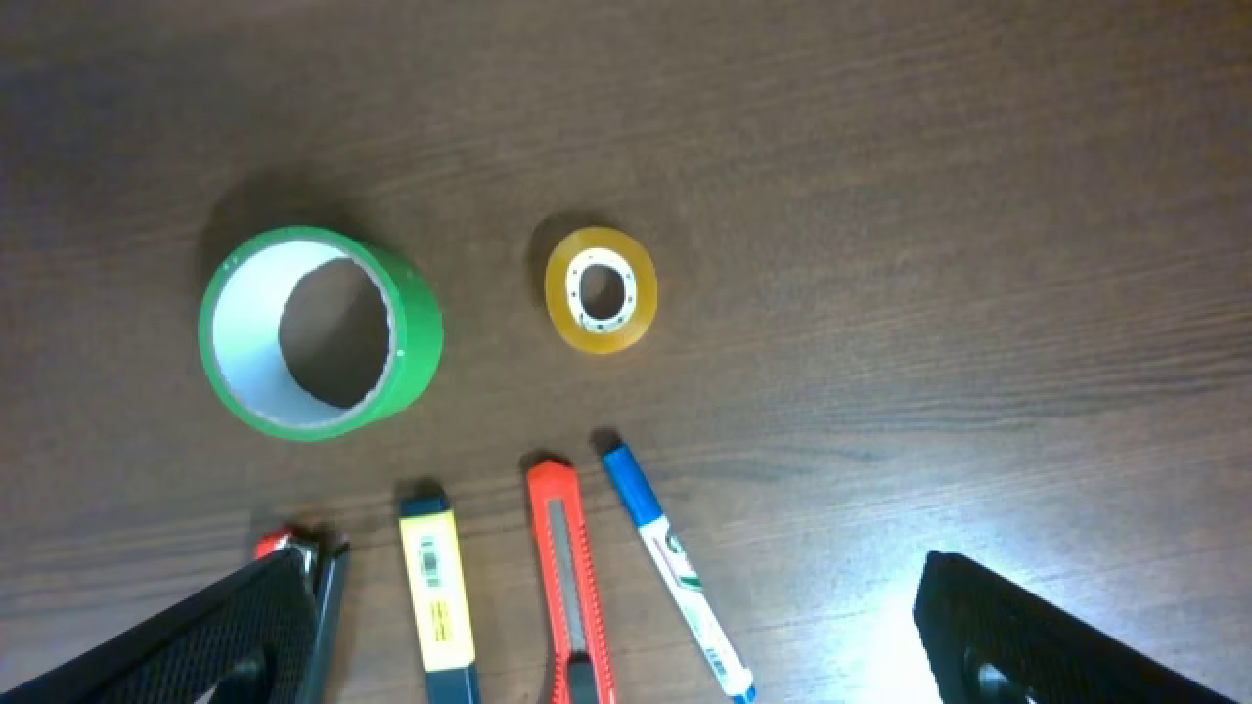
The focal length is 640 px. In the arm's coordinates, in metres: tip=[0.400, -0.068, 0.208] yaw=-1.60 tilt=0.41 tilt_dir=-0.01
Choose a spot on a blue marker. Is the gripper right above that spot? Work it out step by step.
Blue marker: at (628, 478)
Where the gripper would land: (627, 415)
Gap right in the picture ≈ 0.001 m
Gap up in the picture ≈ -0.029 m
Picture right, in the arm's axes = (cos(yaw), sin(yaw)) = (cos(-1.60), sin(-1.60)) = (-0.029, -1.000)
Picture up, in the arm's axes = (-sin(yaw), cos(yaw)) = (1.000, -0.029)
Move = gap right × picture right + gap up × picture up = 0.001 × (-0.029, -1.000) + (-0.029) × (1.000, -0.029) = (-0.029, 0.000) m
Target = tip + move = (0.400, -0.068) + (-0.029, 0.000) = (0.371, -0.068) m
Length of the move = √((-0.029)² + 0.000²) = 0.029 m
Lined up (within 0.02 m)? 0.029 ≥ 0.02, so no
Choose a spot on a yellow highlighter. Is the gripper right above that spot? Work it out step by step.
Yellow highlighter: at (427, 527)
Where the gripper would land: (627, 415)
Gap right in the picture ≈ -0.094 m
Gap up in the picture ≈ -0.053 m
Picture right, in the arm's axes = (cos(yaw), sin(yaw)) = (cos(-1.60), sin(-1.60)) = (-0.029, -1.000)
Picture up, in the arm's axes = (-sin(yaw), cos(yaw)) = (1.000, -0.029)
Move = gap right × picture right + gap up × picture up = -0.094 × (-0.029, -1.000) + (-0.053) × (1.000, -0.029) = (-0.050, 0.096) m
Target = tip + move = (0.400, -0.068) + (-0.050, 0.096) = (0.350, 0.028) m
Length of the move = √((-0.050)² + 0.096²) = 0.108 m
Lined up (within 0.02 m)? 0.108 ≥ 0.02, so no
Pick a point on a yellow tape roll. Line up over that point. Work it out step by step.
Yellow tape roll: at (597, 245)
Where the gripper would land: (627, 415)
Gap right in the picture ≈ -0.013 m
Gap up in the picture ≈ 0.080 m
Picture right, in the arm's axes = (cos(yaw), sin(yaw)) = (cos(-1.60), sin(-1.60)) = (-0.029, -1.000)
Picture up, in the arm's axes = (-sin(yaw), cos(yaw)) = (1.000, -0.029)
Move = gap right × picture right + gap up × picture up = -0.013 × (-0.029, -1.000) + 0.080 × (1.000, -0.029) = (0.080, 0.011) m
Target = tip + move = (0.400, -0.068) + (0.080, 0.011) = (0.480, -0.057) m
Length of the move = √(0.080² + 0.011²) = 0.081 m
Lined up before moving (within 0.02 m)? 0.081 ≥ 0.02, so no
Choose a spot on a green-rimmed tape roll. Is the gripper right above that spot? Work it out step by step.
Green-rimmed tape roll: at (263, 270)
Where the gripper would land: (627, 415)
Gap right in the picture ≈ -0.160 m
Gap up in the picture ≈ 0.066 m
Picture right, in the arm's axes = (cos(yaw), sin(yaw)) = (cos(-1.60), sin(-1.60)) = (-0.029, -1.000)
Picture up, in the arm's axes = (-sin(yaw), cos(yaw)) = (1.000, -0.029)
Move = gap right × picture right + gap up × picture up = -0.160 × (-0.029, -1.000) + 0.066 × (1.000, -0.029) = (0.071, 0.158) m
Target = tip + move = (0.400, -0.068) + (0.071, 0.158) = (0.471, 0.090) m
Length of the move = √(0.071² + 0.158²) = 0.173 m
Lined up (within 0.02 m)? 0.173 ≥ 0.02, so no
